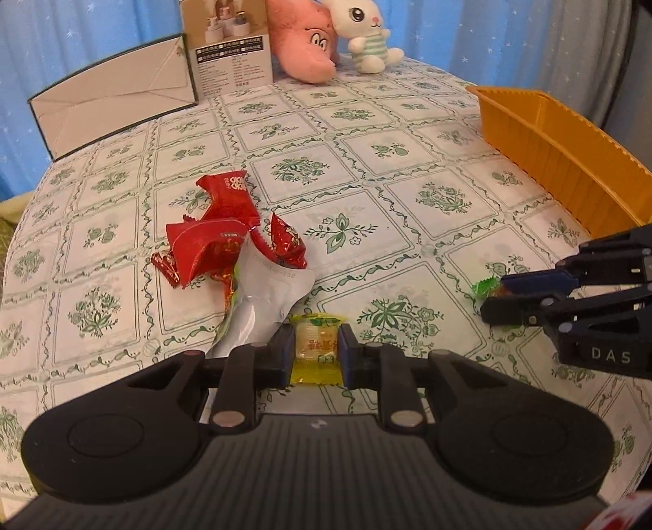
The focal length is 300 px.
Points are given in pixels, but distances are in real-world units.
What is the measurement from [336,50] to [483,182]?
0.411m

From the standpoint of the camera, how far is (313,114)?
0.357 m

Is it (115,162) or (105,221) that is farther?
(115,162)

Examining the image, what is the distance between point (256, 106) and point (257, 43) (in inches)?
5.28

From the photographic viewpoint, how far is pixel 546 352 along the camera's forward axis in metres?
0.154

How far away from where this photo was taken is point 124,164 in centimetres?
30.6

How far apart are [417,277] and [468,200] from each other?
0.109 m

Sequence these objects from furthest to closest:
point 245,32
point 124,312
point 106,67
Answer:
point 245,32, point 106,67, point 124,312

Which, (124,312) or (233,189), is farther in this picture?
(233,189)

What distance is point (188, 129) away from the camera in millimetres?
352

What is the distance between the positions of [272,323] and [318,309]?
1.52 inches

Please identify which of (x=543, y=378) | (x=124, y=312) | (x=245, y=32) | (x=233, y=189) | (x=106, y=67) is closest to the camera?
(x=543, y=378)

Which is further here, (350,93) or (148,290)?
(350,93)

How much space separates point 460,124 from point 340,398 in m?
0.372

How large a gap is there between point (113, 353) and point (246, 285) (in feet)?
0.352

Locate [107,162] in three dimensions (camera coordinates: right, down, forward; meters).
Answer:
(-0.275, -0.125, 0.315)

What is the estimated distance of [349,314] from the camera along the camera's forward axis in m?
0.183

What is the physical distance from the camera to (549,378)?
0.468 ft

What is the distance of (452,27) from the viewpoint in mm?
633

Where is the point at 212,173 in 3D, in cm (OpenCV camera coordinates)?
(-10.4, -8.3, 28.0)

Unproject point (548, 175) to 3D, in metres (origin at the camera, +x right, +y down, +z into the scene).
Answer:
(0.249, -0.089, 0.250)

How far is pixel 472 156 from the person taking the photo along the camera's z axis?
0.301 m

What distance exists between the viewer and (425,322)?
17.8 cm
